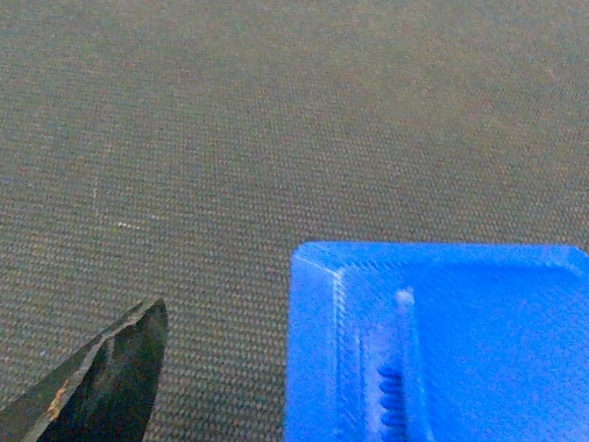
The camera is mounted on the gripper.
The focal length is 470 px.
distance camera pixel (363,65)
[cm] 19.4 cm
Find the real distance, not the image one, between pixel (391,215) and pixel (363,65). [cm] 7.7 cm
For pixel (78,363) and pixel (391,215), whose distance to the camera is larger? pixel (391,215)
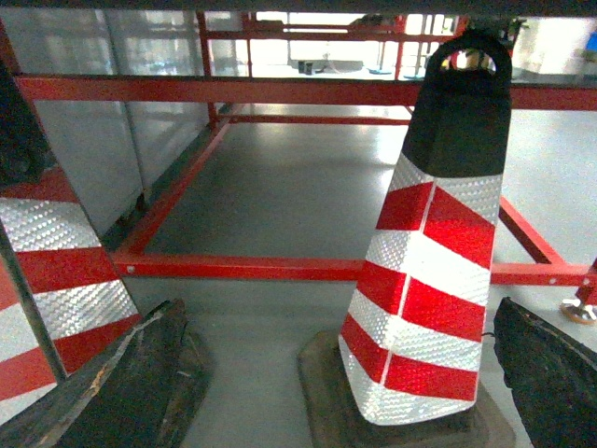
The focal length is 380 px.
distance camera pixel (308,419)
[cm] 68.0 cm
Find the real distance, not the image one, between pixel (11,234) and pixel (527,239). [cm] 109.6 cm
For pixel (321,424) and pixel (50,397), whose distance to the camera is larger? pixel (321,424)
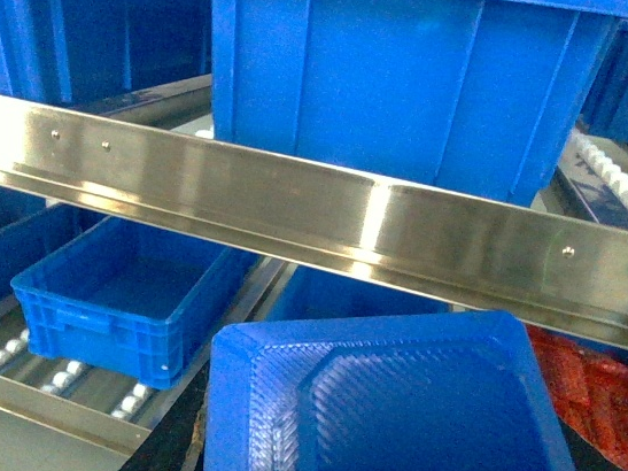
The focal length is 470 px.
distance camera pixel (432,160)
[cm] 40.2 cm
Find the real distance, not the image one, between pixel (325,350) and pixel (373,378). [cm] 0.8 cm
For pixel (241,265) and pixel (325,350), whose distance to the camera is larger? pixel (241,265)
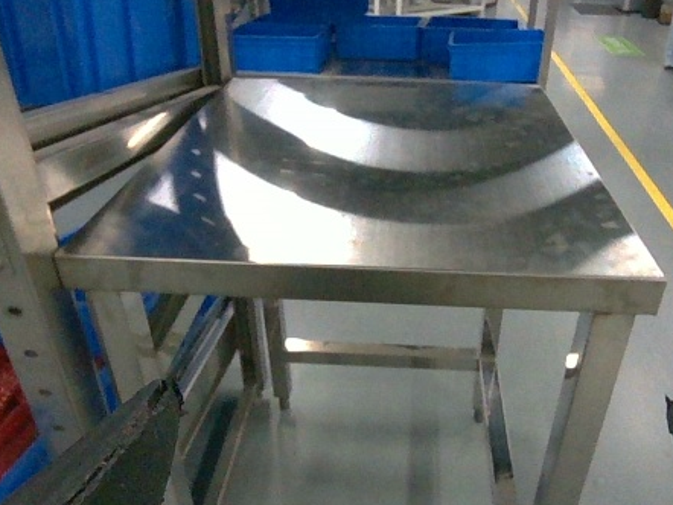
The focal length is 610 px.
distance camera pixel (44,26)
[cm] 78.1 cm
Find the real distance, not the image one, between pixel (463,110) and pixel (553,117). [cm] 13.4 cm
For pixel (463,110) and pixel (9,12), whose distance to the camera is larger? pixel (463,110)
